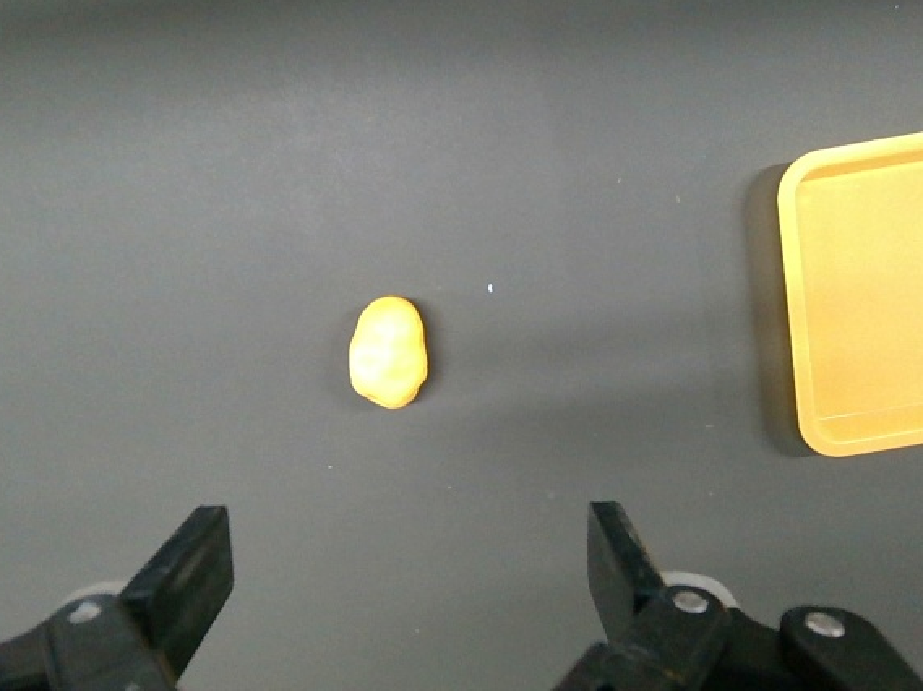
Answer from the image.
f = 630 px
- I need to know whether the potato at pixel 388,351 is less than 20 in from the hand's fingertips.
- yep
